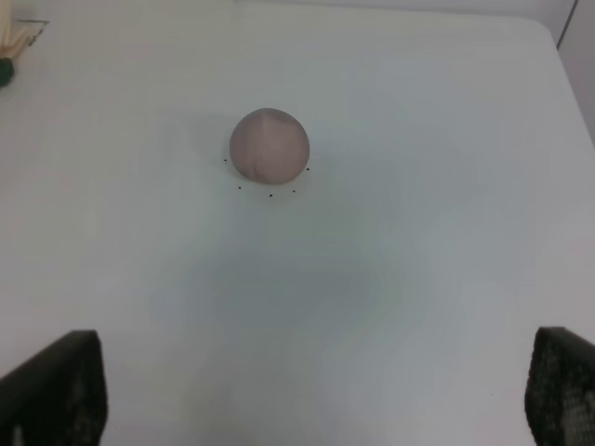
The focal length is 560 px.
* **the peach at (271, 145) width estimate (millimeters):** 68
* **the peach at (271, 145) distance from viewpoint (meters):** 0.458
